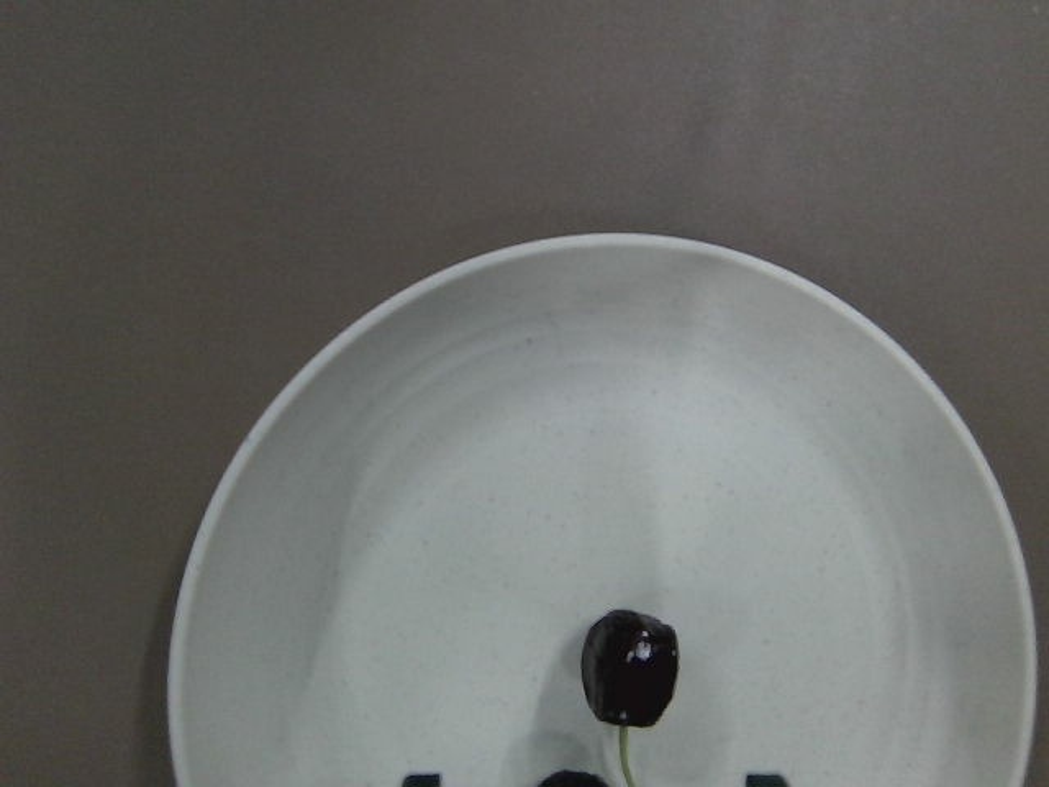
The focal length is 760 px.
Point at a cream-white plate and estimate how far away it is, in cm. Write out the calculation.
Position in the image: (328, 492)
Edge pixels: (207, 510), (1008, 510)
Apparent size = 1008 - 207 = 801 px
Physical size ≈ 18.3 cm
Depth = focal length * physical size / apparent size = 760 * 18.3 / 801 = 17.4 cm
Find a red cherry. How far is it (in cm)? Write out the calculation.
Position in the image: (631, 669)
Edge pixels: (585, 698), (671, 698)
Apparent size = 671 - 585 = 86 px
Physical size ≈ 2.0 cm
Depth = focal length * physical size / apparent size = 760 * 2.0 / 86 = 17.7 cm
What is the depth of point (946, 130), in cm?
21.5
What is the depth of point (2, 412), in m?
0.186
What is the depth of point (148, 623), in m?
0.187
